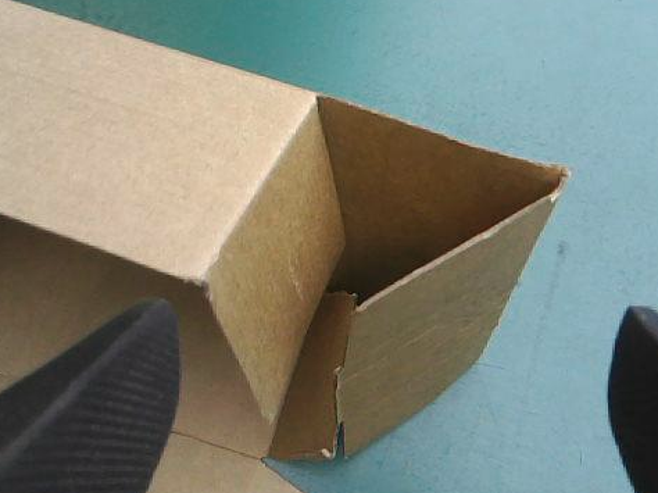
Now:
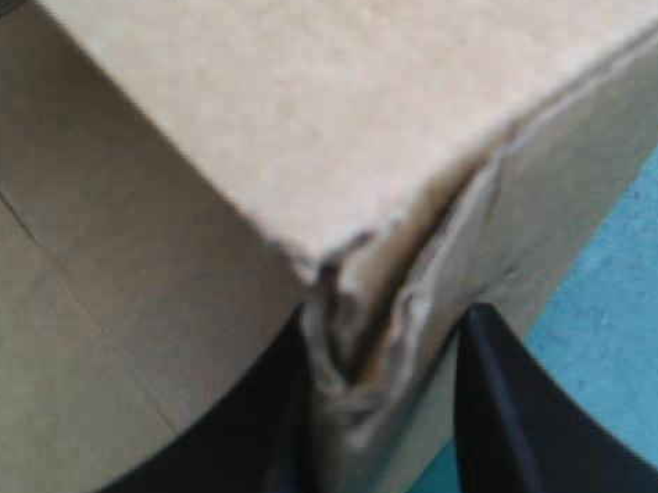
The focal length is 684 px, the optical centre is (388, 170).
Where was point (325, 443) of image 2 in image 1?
on the gripper
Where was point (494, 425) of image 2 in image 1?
on the gripper
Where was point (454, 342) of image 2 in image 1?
on the gripper
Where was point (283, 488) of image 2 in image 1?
on the gripper
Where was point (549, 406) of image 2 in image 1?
on the gripper
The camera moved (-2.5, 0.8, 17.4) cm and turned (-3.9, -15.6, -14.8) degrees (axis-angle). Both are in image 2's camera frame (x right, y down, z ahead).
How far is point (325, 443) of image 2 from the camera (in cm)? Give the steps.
Match in image 1: it moves with the camera, so can't triangulate
Depth by eye ≈ 9.2 cm
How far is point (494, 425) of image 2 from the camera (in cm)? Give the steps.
Match in image 1: it moves with the camera, so can't triangulate
Depth by eye ≈ 8.4 cm
